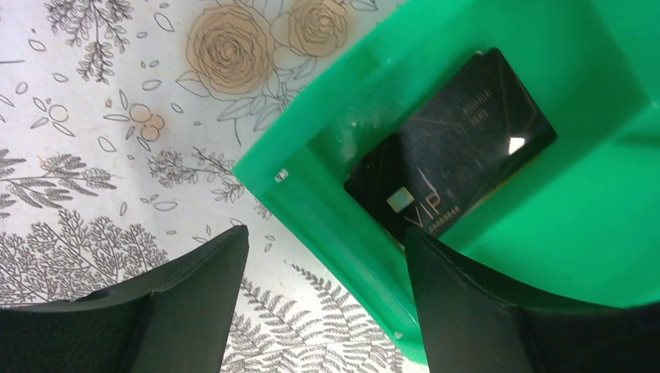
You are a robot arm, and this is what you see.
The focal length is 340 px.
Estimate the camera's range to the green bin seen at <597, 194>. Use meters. I'd estimate 0.163 m.
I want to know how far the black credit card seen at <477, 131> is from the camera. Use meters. Approximately 0.157 m.
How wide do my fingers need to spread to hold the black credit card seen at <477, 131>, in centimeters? Roughly 5.4 cm.
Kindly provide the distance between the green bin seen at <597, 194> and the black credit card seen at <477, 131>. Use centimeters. They're about 7.0 cm apart.
